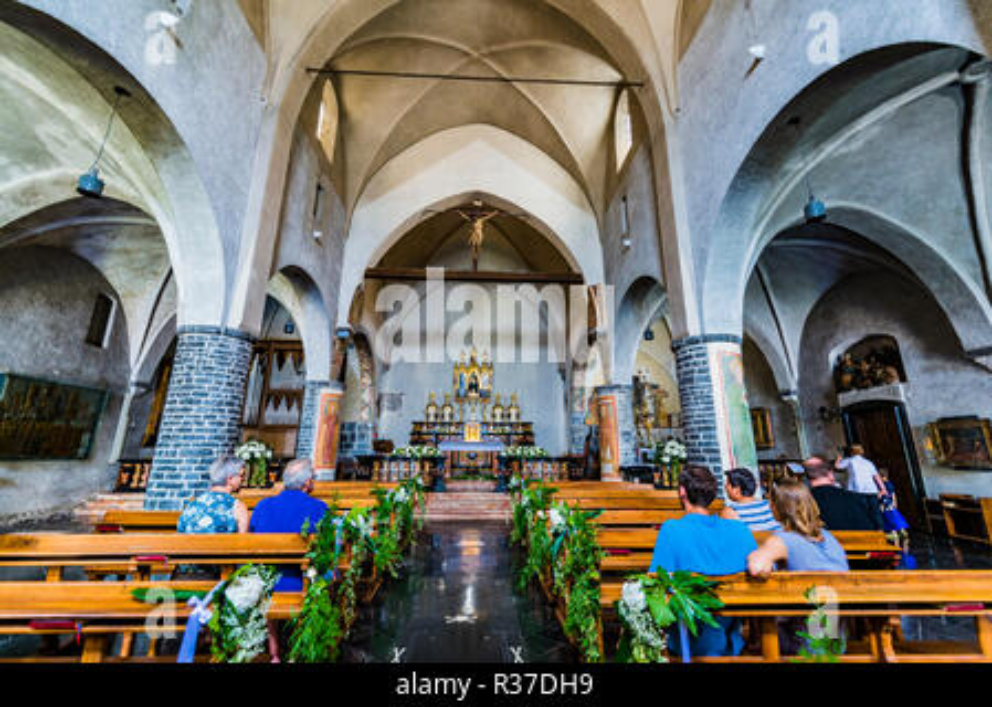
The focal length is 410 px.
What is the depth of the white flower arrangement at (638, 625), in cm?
170.4
